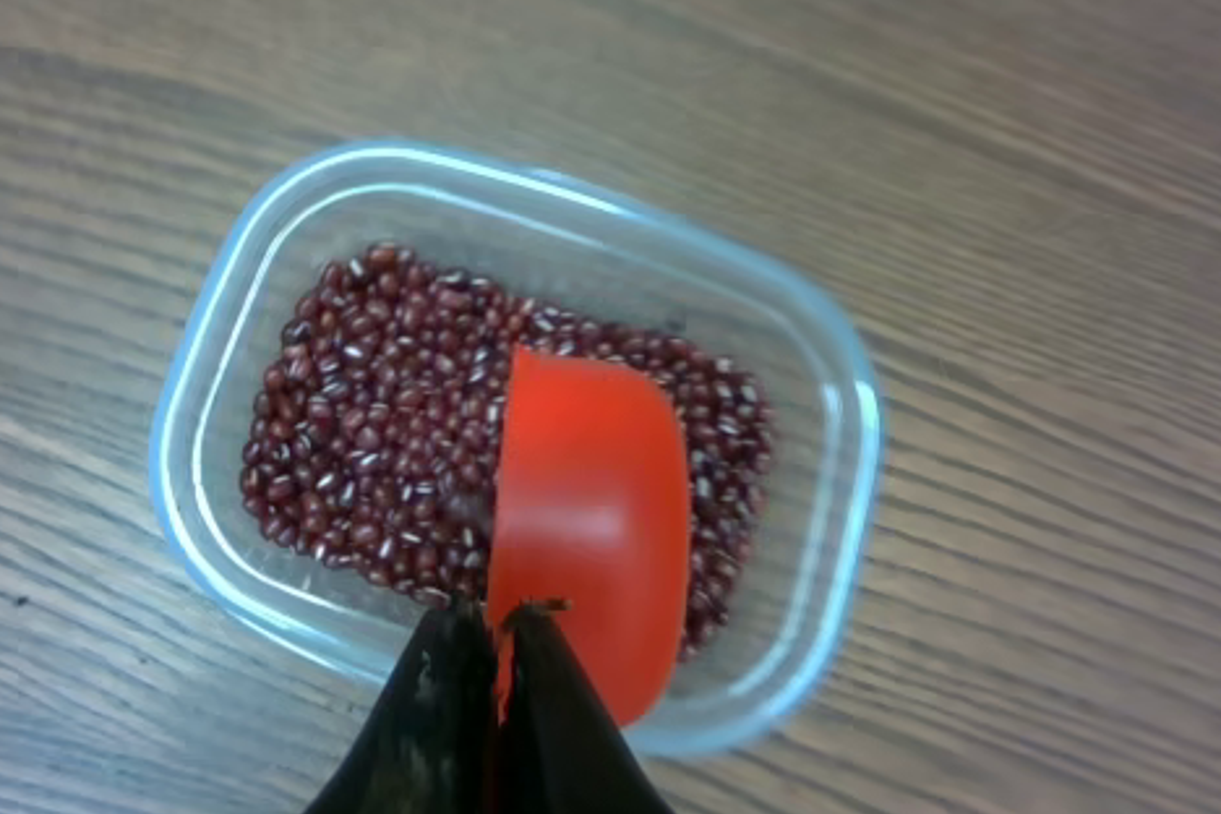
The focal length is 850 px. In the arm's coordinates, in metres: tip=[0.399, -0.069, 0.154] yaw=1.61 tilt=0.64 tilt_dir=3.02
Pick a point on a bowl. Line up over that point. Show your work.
Bowl: at (585, 249)
Spot straight below the gripper: (452, 579)
Offset right in the image: about 0.029 m
Offset up in the image: about 0.080 m
Image right, in the arm's axes = (cos(yaw), sin(yaw)) = (cos(1.61), sin(1.61)) = (-0.039, 0.999)
Image up, in the arm's axes = (-sin(yaw), cos(yaw)) = (-0.999, -0.039)
Move = offset right * image right + offset up * image up = 0.029 * (-0.039, 0.999) + 0.080 * (-0.999, -0.039) = (-0.081, 0.026) m
Goal = tip + move = (0.399, -0.069) + (-0.081, 0.026) = (0.318, -0.043) m
Length of the move = sqrt((-0.081)^2 + 0.026^2) = 0.085 m
Lined up to begin with (within 0.02 m)? 0.085 >= 0.02, so no
